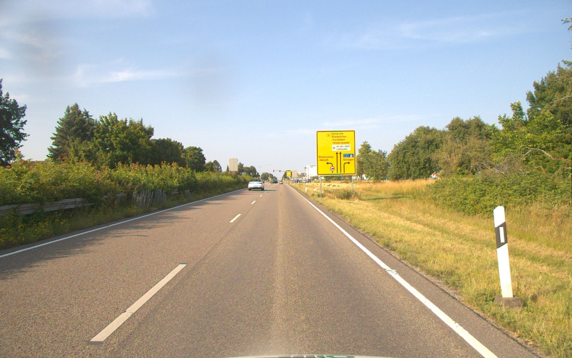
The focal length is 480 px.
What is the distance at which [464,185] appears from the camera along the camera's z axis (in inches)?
1017

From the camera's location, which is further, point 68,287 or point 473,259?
point 473,259

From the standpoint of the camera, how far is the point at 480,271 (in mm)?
8090

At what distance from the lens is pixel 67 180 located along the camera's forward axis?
52.3ft

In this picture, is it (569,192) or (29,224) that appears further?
(569,192)

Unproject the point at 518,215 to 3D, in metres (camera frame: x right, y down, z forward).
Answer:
(7.80, 1.27, 16.46)

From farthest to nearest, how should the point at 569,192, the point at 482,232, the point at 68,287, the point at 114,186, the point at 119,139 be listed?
1. the point at 119,139
2. the point at 114,186
3. the point at 569,192
4. the point at 482,232
5. the point at 68,287

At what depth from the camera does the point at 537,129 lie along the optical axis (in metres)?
29.5

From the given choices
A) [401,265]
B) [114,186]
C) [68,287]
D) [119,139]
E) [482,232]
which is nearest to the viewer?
[68,287]

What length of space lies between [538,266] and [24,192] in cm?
1203

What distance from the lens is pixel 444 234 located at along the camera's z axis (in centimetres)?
1415

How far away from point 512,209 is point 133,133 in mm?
70906

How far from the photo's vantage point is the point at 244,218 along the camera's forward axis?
17.9 m

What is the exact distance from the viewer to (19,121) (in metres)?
44.1

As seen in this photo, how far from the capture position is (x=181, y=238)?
39.6ft

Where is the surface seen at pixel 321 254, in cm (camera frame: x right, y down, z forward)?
(62, 152, 977)

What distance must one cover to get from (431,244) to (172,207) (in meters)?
15.8

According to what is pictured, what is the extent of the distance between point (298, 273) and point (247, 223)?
833cm

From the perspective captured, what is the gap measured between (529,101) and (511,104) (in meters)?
8.08

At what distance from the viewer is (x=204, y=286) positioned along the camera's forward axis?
6848mm

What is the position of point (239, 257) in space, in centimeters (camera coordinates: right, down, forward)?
(-101, 152, 942)

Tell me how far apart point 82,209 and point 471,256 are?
12.3m

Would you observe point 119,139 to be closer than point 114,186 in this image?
No
